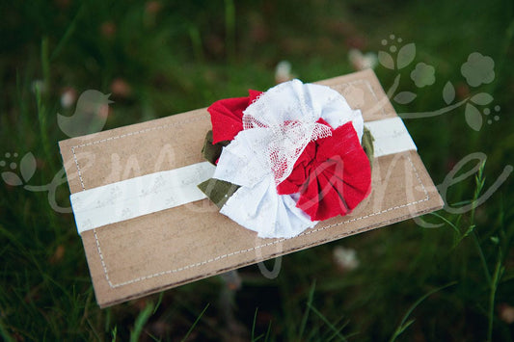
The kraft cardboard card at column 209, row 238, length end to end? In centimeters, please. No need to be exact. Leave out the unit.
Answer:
20
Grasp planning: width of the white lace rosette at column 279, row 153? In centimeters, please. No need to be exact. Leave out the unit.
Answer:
8
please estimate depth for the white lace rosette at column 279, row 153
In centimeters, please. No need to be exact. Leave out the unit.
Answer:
30
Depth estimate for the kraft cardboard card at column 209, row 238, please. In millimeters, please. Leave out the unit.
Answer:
323
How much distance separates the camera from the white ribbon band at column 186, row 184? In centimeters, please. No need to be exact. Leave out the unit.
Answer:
34
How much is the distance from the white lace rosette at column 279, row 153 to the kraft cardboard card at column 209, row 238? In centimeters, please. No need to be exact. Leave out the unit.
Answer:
6
